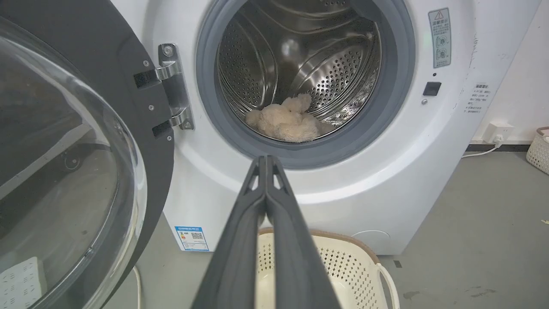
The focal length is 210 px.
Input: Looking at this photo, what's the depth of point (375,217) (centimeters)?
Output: 49.6 centimeters
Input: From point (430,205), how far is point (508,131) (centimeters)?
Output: 98.8 centimeters
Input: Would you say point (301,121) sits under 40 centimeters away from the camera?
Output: no
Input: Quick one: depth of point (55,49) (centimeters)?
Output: 19.6 centimeters
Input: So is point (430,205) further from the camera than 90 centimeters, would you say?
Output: no
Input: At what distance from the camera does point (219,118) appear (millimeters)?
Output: 390 millimeters
